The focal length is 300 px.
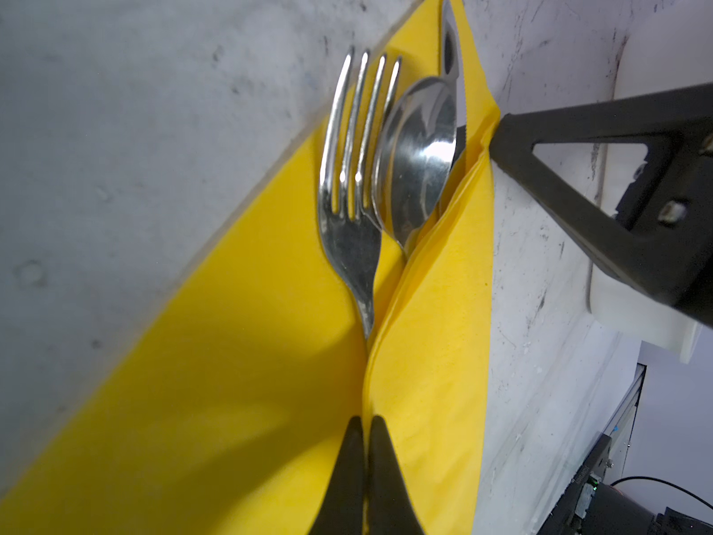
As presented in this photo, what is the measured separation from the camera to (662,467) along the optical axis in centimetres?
55.2

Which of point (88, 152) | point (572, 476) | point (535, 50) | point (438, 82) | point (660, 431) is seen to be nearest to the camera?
point (88, 152)

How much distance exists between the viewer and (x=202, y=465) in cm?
7.9

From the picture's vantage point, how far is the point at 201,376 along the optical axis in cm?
7.5

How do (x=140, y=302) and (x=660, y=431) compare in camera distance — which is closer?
(x=140, y=302)

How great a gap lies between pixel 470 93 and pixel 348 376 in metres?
0.107

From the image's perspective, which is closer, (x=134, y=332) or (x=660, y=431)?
(x=134, y=332)

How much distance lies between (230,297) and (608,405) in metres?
0.510

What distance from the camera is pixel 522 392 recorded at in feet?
0.659

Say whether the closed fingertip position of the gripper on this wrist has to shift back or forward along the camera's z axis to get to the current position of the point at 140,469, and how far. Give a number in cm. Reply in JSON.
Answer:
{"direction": "back", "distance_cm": 2.3}

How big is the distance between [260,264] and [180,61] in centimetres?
4.3

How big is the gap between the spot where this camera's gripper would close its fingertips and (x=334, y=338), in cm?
3.0

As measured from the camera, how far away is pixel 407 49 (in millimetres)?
92

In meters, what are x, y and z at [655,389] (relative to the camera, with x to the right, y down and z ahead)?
(0.548, 0.209, 0.531)

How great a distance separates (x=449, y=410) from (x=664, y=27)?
0.252 metres

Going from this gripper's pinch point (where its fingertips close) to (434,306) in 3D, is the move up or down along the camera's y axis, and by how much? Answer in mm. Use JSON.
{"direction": "up", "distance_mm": 36}

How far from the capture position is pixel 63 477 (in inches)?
2.50

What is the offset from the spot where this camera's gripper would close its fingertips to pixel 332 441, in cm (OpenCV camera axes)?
(-1.1, 0.5, 0.9)

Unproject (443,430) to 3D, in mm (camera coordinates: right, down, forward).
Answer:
(39, 67, 133)

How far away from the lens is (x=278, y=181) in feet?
0.253

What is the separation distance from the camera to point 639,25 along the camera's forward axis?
194mm

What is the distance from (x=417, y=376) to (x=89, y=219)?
10.5cm

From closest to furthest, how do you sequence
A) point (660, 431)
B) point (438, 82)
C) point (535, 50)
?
1. point (438, 82)
2. point (535, 50)
3. point (660, 431)

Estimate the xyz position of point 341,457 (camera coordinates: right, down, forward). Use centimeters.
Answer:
(-0.4, 4.5, 7.7)

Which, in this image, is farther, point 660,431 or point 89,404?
point 660,431

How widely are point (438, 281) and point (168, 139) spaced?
0.298 ft

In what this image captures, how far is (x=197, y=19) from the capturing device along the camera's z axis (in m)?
0.062
